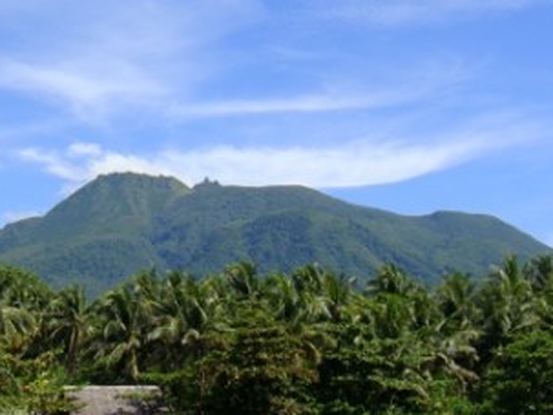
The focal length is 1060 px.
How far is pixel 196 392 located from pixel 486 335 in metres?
19.0

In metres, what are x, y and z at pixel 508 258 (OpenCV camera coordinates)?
(13.60, 3.03, 64.07)

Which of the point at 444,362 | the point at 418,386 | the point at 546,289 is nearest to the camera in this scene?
the point at 418,386

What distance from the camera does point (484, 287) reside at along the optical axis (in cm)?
6139

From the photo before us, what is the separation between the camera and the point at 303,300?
1958 inches

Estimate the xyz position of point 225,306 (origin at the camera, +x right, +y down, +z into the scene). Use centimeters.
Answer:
(-269, 518, 5552)

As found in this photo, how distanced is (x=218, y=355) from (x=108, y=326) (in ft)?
51.5

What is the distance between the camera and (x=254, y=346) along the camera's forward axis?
43190mm

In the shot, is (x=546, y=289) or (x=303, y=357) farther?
(x=546, y=289)

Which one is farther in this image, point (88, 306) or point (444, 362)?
point (88, 306)

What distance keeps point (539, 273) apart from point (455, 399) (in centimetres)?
2785

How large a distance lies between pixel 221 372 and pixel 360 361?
568 cm

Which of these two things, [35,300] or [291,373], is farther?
[35,300]

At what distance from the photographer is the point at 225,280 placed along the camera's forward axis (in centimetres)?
6159

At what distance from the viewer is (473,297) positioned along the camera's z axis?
201ft

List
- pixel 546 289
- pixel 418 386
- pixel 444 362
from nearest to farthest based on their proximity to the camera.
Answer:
1. pixel 418 386
2. pixel 444 362
3. pixel 546 289

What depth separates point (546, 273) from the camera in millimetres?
71390

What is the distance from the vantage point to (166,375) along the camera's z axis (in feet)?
159

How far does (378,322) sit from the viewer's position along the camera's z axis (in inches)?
1771

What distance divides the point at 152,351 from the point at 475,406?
794 inches

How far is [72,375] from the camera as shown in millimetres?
62390

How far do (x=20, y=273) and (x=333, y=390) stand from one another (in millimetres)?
33556

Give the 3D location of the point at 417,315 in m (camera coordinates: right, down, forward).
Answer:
(7.11, 5.50, 54.81)
